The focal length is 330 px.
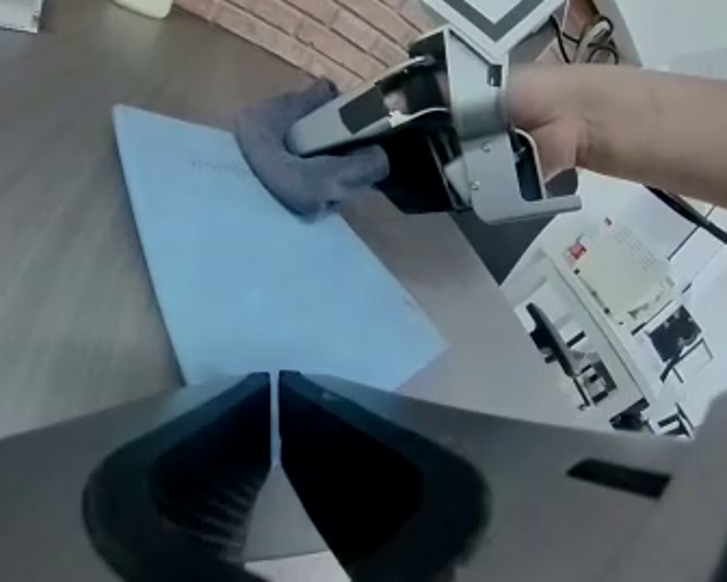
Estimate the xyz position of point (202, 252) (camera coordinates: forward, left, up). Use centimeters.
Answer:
(13.5, 7.2, 1.6)

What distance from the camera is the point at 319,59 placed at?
24.91 inches

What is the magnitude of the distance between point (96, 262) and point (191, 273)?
40 millimetres

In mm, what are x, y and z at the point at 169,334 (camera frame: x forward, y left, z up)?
(107, 69, -19)

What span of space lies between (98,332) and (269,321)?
0.229 feet

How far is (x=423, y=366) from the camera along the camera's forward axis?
189 millimetres

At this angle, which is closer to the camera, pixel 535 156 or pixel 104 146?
pixel 104 146

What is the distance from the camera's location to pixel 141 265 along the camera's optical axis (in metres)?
0.114

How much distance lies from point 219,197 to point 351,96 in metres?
0.101

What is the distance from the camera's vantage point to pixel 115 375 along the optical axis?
0.087 meters

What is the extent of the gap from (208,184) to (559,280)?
1.389 m

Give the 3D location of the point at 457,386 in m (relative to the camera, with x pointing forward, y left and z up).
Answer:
(0.221, -0.062, -0.062)

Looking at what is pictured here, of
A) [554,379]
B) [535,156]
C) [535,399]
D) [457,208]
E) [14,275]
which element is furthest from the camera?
[554,379]

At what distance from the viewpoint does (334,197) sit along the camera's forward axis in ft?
0.648

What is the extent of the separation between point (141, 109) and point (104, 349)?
0.619 feet

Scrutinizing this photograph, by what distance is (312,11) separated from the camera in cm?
54.3

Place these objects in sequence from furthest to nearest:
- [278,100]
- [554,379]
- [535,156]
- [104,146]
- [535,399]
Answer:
[554,379] → [535,399] → [278,100] → [535,156] → [104,146]

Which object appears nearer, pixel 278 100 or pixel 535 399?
pixel 278 100

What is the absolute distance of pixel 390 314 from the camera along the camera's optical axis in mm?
199

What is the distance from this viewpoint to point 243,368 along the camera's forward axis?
13.0 cm

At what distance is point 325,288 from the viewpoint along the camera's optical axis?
0.579 feet

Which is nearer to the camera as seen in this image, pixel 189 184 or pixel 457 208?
pixel 189 184

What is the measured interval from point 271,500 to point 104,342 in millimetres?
78
